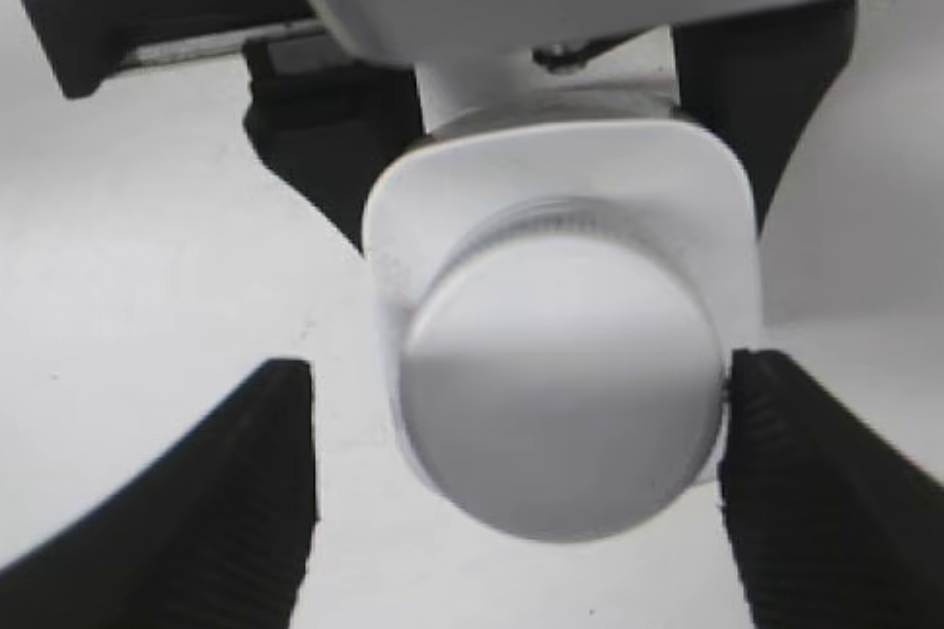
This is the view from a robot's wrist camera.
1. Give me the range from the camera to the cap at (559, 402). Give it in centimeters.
10.5 cm
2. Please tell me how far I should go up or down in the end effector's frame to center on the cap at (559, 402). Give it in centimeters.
1.2 cm up
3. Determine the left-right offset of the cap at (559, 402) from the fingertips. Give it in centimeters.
0.4 cm to the right
